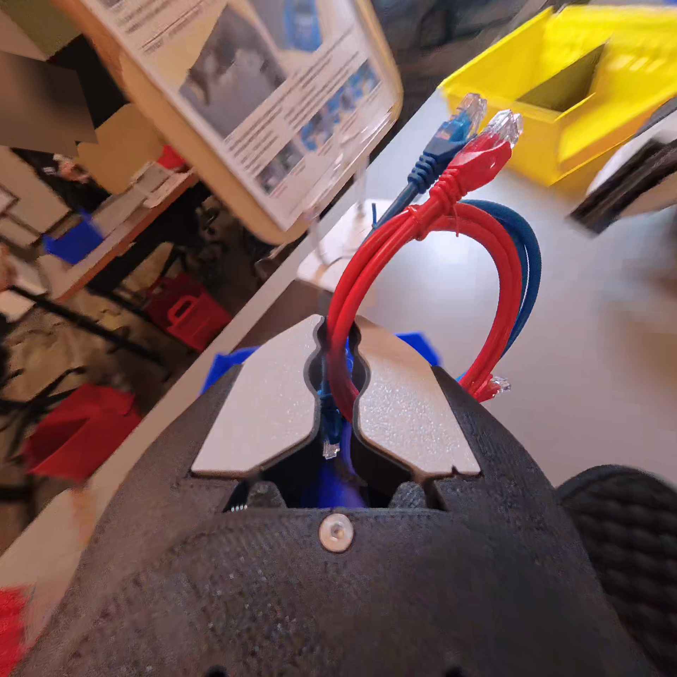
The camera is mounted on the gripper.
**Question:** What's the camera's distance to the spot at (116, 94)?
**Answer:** 111.4 cm

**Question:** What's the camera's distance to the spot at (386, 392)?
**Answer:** 8.4 cm

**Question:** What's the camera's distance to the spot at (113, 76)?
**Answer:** 107.3 cm

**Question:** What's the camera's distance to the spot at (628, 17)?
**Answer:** 41.4 cm

